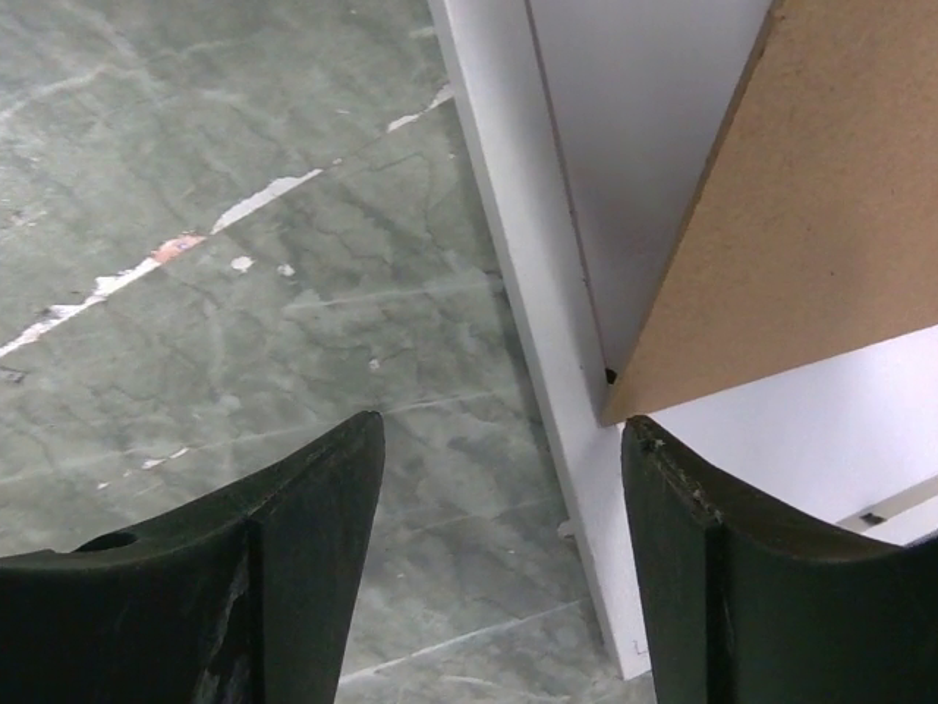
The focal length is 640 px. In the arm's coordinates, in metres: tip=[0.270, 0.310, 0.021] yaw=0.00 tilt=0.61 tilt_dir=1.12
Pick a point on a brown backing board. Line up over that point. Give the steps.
Brown backing board: pixel (918, 194)
Going straight down, the gripper lands at: (488, 407)
Offset right in the picture ≈ 0.087 m
Offset up in the picture ≈ 0.053 m
Picture right, in the arm's axes = (cos(yaw), sin(yaw)) = (cos(0.00), sin(0.00)) = (1.000, 0.000)
Picture up, in the arm's axes = (-sin(yaw), cos(yaw)) = (0.000, 1.000)
Move = offset right × picture right + offset up × picture up = 0.087 × (1.000, 0.000) + 0.053 × (0.000, 1.000) = (0.087, 0.053) m
Target = tip + move = (0.270, 0.310) + (0.087, 0.053) = (0.357, 0.363) m
Distance to move = √(0.087² + 0.053²) = 0.102 m
Lined up before moving (within 0.02 m)? 0.102 ≥ 0.02, so no
